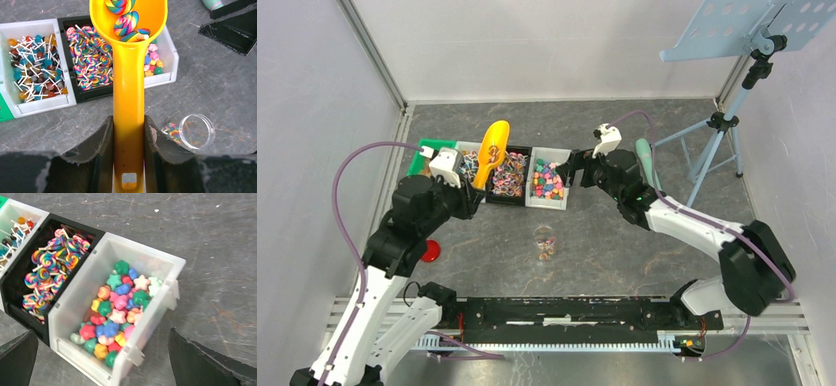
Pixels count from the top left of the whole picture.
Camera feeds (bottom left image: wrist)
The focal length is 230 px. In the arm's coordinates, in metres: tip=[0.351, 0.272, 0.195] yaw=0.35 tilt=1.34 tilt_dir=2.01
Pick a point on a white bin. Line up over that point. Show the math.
White bin: pixel (85, 359)
Where the gripper would land: (148, 377)
Offset right in the picture ≈ -0.074 m
Offset up in the picture ≈ 0.019 m
Picture right, in the arm's axes = (cos(yaw), sin(yaw)) = (cos(0.35), sin(0.35)) = (0.939, 0.343)
Picture up, in the arm's axes = (-sin(yaw), cos(yaw)) = (-0.343, 0.939)
Move = offset right × picture right + offset up × picture up = -0.074 × (0.939, 0.343) + 0.019 × (-0.343, 0.939) = (-0.076, -0.008) m
Target = tip + move = (0.351, 0.272) + (-0.076, -0.008) = (0.275, 0.264) m
Length of the move = √((-0.076)² + (-0.008)²) = 0.076 m
Lined up before moving (within 0.02 m)? 0.076 ≥ 0.02, so no
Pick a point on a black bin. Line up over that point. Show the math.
Black bin: pixel (50, 271)
Where the gripper would land: (148, 377)
Offset right in the picture ≈ -0.151 m
Offset up in the picture ≈ 0.180 m
Picture right, in the arm's axes = (cos(yaw), sin(yaw)) = (cos(0.35), sin(0.35)) = (0.939, 0.343)
Picture up, in the arm's axes = (-sin(yaw), cos(yaw)) = (-0.343, 0.939)
Move = offset right × picture right + offset up × picture up = -0.151 × (0.939, 0.343) + 0.180 × (-0.343, 0.939) = (-0.204, 0.117) m
Target = tip + move = (0.351, 0.272) + (-0.204, 0.117) = (0.147, 0.389) m
Length of the move = √((-0.204)² + 0.117²) = 0.235 m
Lined up before moving (within 0.02 m)? 0.235 ≥ 0.02, so no
